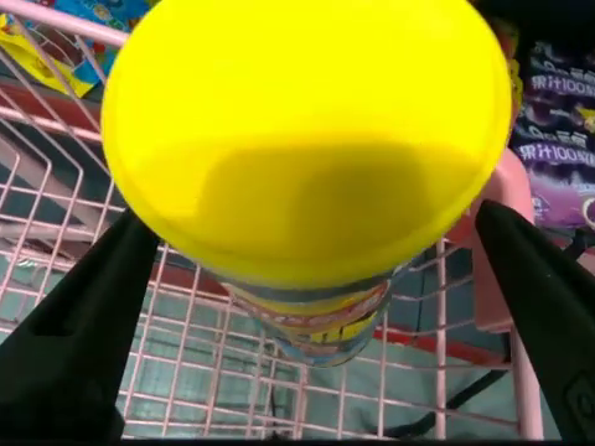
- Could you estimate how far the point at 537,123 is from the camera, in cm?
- 45.9cm from the camera.
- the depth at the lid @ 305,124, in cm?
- Close to 6.1cm.
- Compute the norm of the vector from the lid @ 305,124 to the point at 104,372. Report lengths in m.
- Just about 0.067m.
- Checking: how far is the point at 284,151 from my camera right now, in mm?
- Depth: 60mm.
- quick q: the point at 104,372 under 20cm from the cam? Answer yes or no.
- yes
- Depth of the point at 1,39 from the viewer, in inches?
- That's 14.5in.
